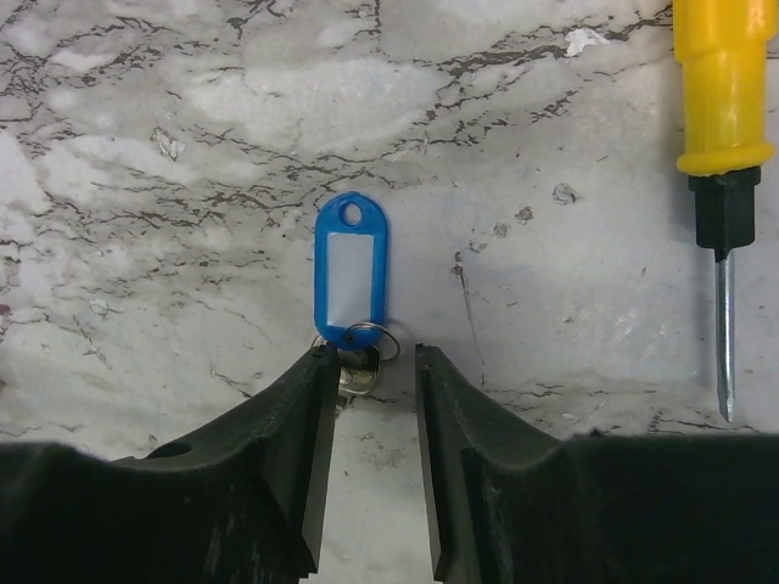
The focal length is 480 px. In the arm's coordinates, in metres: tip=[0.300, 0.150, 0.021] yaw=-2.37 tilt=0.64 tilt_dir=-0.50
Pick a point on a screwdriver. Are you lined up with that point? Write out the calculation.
Screwdriver: pixel (721, 35)
Going straight down, the gripper lands at: (378, 352)
Offset right in the image: about 0.081 m
Offset up in the image: about 0.083 m
Image right, in the arm's axes = (cos(yaw), sin(yaw)) = (cos(-2.37), sin(-2.37)) = (-0.717, -0.697)
Image up, in the arm's axes = (-sin(yaw), cos(yaw)) = (0.697, -0.717)
Move = offset right * image right + offset up * image up = 0.081 * (-0.717, -0.697) + 0.083 * (0.697, -0.717) = (0.000, -0.116) m
Goal = tip + move = (0.300, 0.150) + (0.000, -0.116) = (0.300, 0.034) m
Length of the move = sqrt(0.000^2 + (-0.116)^2) = 0.116 m
Lined up (within 0.02 m)? 0.116 >= 0.02, so no
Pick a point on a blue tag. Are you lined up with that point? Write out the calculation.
Blue tag: pixel (353, 231)
Going straight down, the gripper lands at: (378, 352)
Offset right in the image: about -0.006 m
Offset up in the image: about 0.040 m
Image right, in the arm's axes = (cos(yaw), sin(yaw)) = (cos(-2.37), sin(-2.37)) = (-0.717, -0.697)
Image up, in the arm's axes = (-sin(yaw), cos(yaw)) = (0.697, -0.717)
Move = offset right * image right + offset up * image up = -0.006 * (-0.717, -0.697) + 0.040 * (0.697, -0.717) = (0.032, -0.024) m
Goal = tip + move = (0.300, 0.150) + (0.032, -0.024) = (0.332, 0.126) m
Length of the move = sqrt(0.032^2 + (-0.024)^2) = 0.040 m
Lined up (within 0.02 m)? 0.040 >= 0.02, so no
